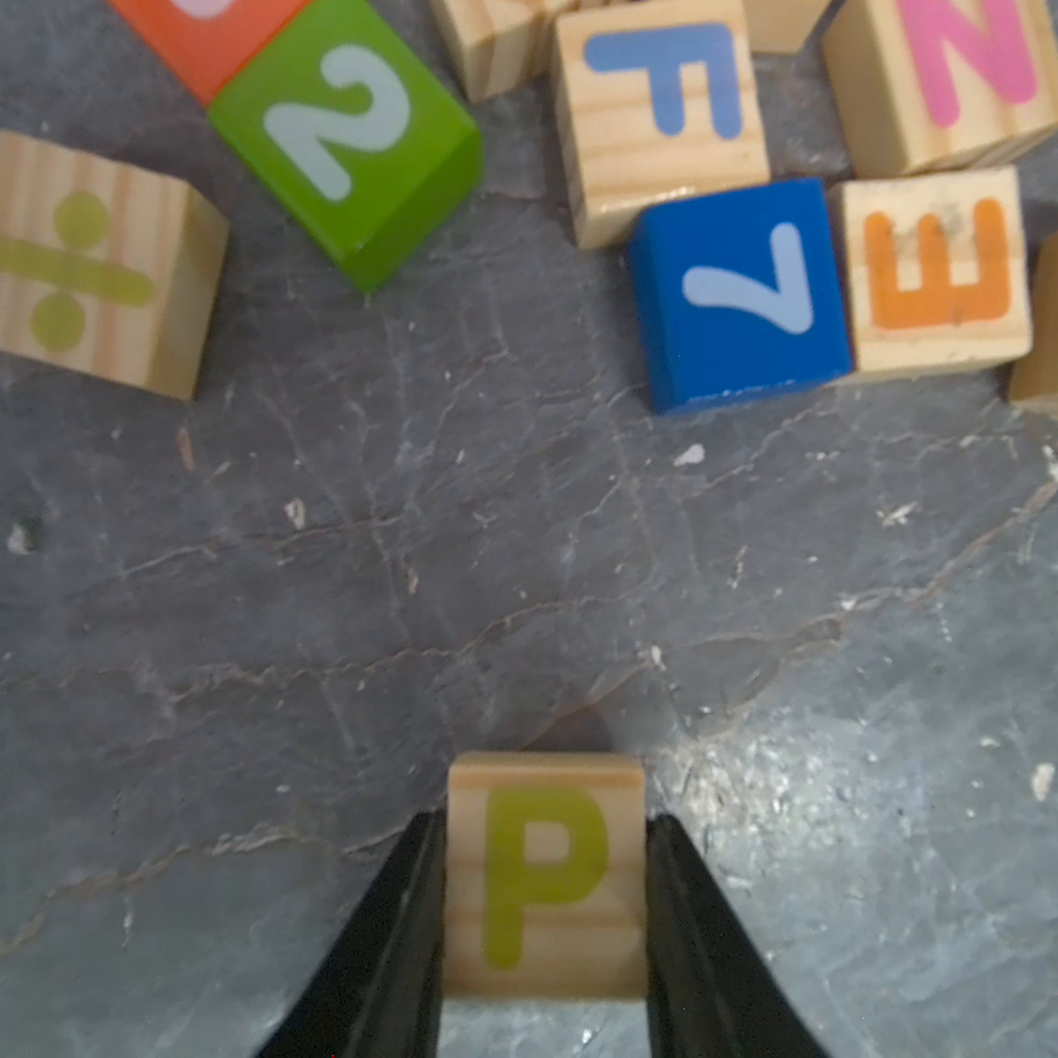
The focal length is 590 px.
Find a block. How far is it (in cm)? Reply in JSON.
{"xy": [100, 240], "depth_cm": 8.8}
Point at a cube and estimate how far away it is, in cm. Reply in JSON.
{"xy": [735, 270], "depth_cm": 9.4}
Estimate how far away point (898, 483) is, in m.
0.110
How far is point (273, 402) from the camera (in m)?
0.104
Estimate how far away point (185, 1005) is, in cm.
10.4
